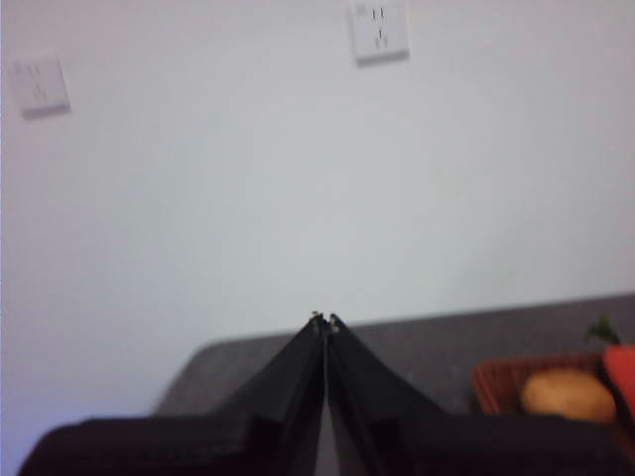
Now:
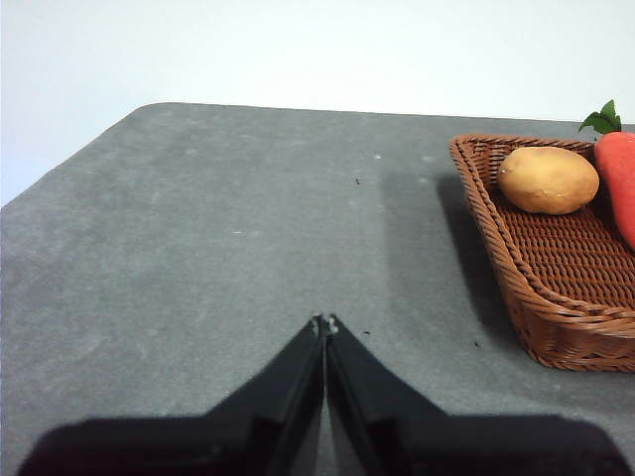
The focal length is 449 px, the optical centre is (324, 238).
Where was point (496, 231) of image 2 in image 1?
out of view
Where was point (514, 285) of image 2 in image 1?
out of view
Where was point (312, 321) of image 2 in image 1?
on the gripper
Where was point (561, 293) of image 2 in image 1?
out of view
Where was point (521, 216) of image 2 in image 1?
hidden
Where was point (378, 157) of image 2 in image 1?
[410, 375]
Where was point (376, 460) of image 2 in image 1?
on the gripper
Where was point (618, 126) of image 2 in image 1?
[617, 338]
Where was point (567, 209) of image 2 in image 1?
hidden
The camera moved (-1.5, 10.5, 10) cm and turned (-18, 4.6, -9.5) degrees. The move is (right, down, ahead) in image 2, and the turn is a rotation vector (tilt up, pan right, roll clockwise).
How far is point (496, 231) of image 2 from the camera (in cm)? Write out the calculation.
In image 1: out of view, so can't triangulate
Estimated depth ≈ 30.5 cm
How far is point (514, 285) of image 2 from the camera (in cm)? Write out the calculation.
In image 1: out of view, so can't triangulate
Estimated depth ≈ 26.1 cm
